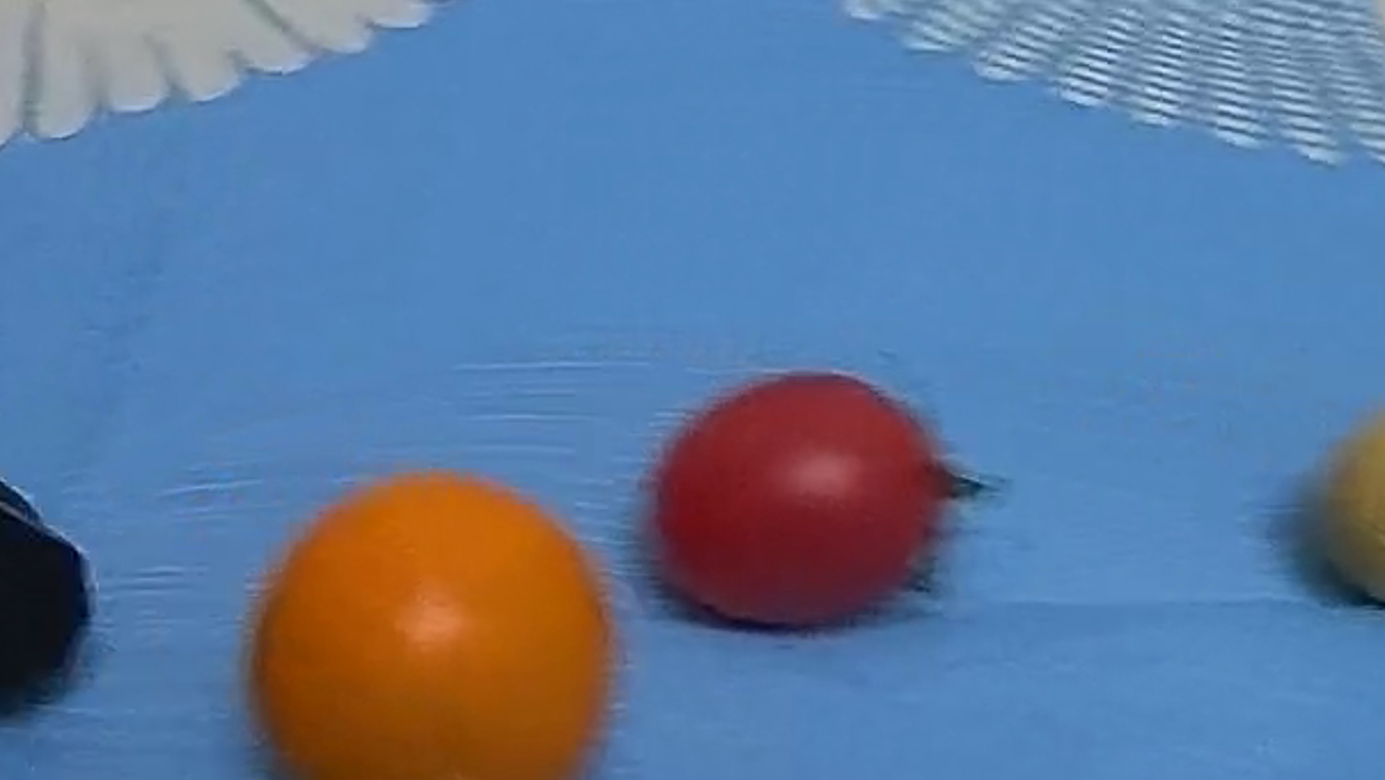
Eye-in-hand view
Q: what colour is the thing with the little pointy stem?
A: It's red.
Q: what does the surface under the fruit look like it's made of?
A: fabric, like a tablecloth
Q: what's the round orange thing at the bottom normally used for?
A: eating or juicing
Q: To pick up the red fruit at pixel (796, 494), how wide is it across, in mm? Use a full sentence.
A: The red fruit at pixel (796, 494) is approximately 35 mm in width.
Q: Need the closer of the orange fruit at pixel (429, 654) and the red fruit at pixel (796, 494) to the camera. Use a full sentence.
A: Between the red fruit at pixel (796, 494) and the orange fruit at pixel (429, 654), the nearer to the camera turns out to be the orange fruit.
